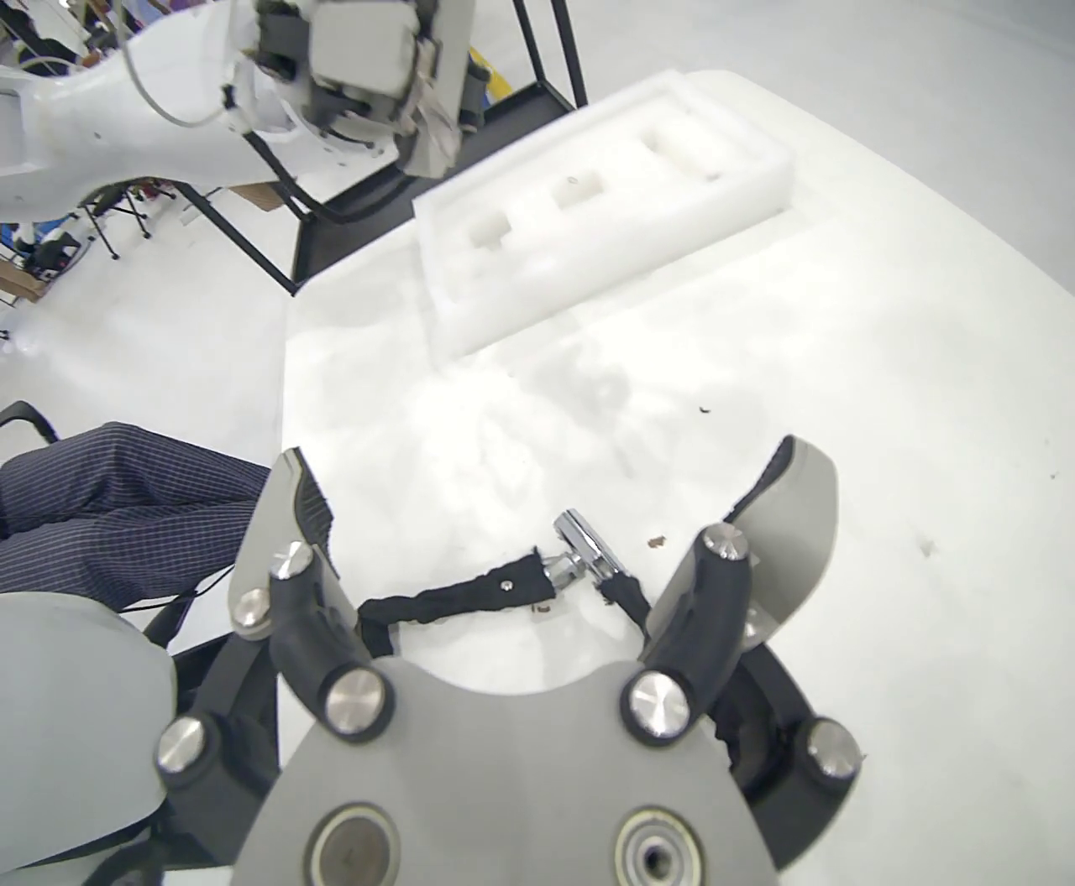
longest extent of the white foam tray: 12.2 inches.
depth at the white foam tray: 12.4 inches.
